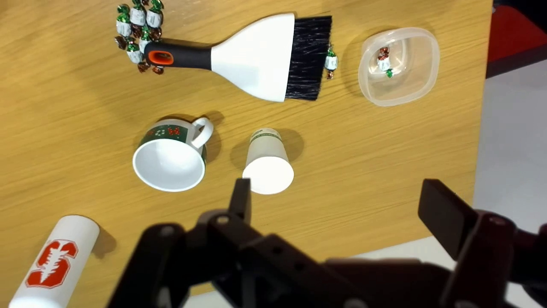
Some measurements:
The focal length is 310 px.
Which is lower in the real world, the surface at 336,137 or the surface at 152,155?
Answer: surface at 336,137
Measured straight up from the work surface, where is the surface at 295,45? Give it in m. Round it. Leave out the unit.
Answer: 0.02
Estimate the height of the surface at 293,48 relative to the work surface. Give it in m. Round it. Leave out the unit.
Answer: 0.02
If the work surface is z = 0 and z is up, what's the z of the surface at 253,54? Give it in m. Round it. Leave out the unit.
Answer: 0.03
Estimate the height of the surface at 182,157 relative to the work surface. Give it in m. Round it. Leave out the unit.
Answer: 0.02
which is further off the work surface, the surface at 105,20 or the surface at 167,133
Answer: surface at 167,133
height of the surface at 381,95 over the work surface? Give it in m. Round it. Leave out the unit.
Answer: 0.05
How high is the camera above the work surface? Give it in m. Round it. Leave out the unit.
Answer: 0.51
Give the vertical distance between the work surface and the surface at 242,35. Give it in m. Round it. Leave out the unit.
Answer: 0.03
